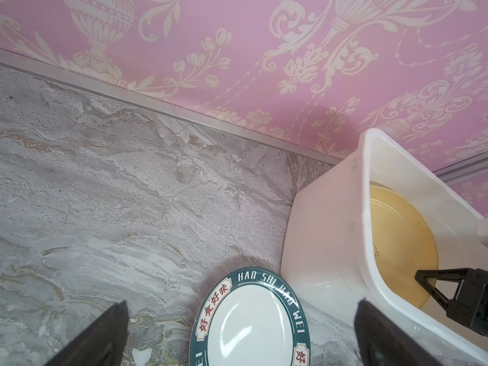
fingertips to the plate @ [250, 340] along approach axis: 0.135 metres.
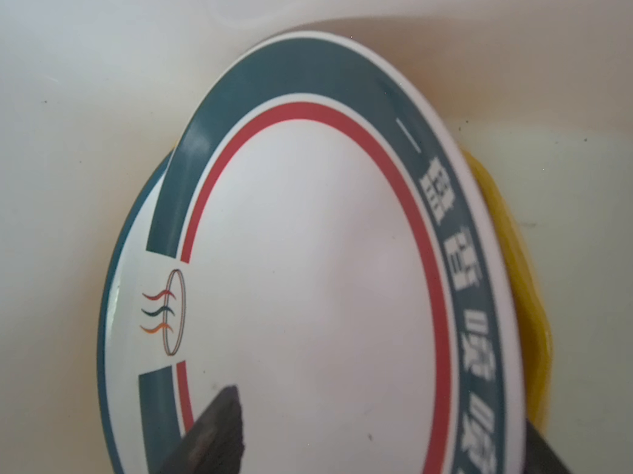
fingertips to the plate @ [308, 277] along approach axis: 0.046 metres.
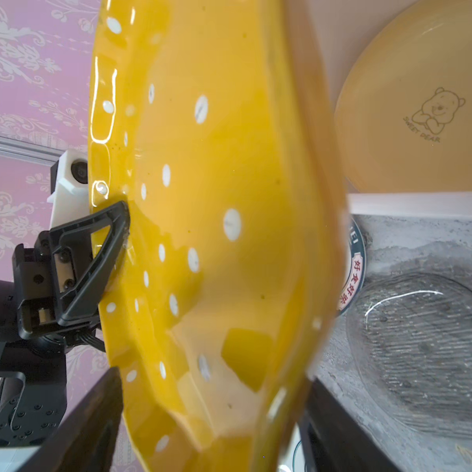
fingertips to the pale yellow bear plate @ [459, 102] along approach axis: 0.224 metres.
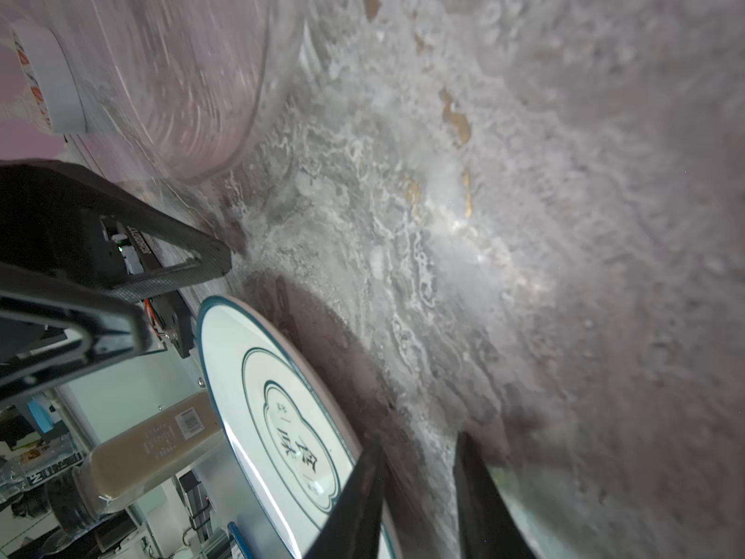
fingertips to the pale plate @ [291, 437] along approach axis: 0.055 metres.
